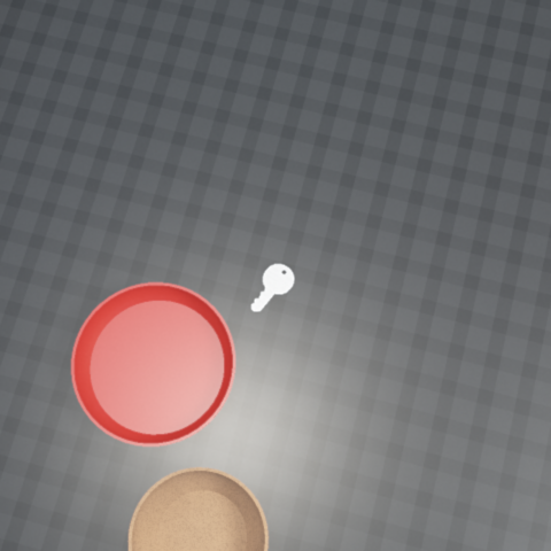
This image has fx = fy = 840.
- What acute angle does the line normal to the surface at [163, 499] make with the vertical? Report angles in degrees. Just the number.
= 56
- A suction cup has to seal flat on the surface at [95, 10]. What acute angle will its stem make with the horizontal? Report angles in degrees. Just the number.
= 90
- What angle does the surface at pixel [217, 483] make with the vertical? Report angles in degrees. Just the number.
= 32
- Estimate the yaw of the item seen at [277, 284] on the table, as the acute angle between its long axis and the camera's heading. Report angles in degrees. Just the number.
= 31
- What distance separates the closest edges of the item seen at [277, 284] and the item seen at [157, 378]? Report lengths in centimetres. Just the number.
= 2.6
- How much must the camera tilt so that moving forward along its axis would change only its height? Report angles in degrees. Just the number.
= 14
